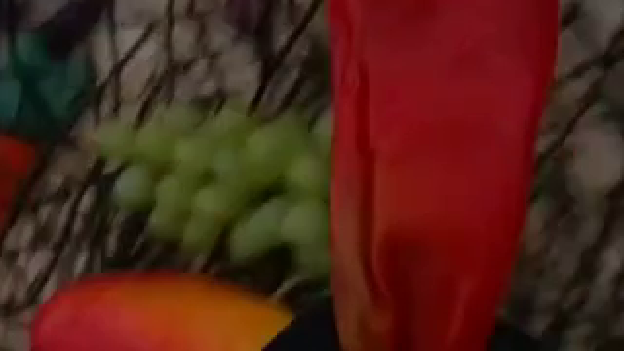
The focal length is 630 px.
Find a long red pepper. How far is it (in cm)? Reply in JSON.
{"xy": [437, 160], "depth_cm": 8.1}
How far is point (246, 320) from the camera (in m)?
0.23
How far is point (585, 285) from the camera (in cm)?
26.5
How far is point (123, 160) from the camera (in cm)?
28.3
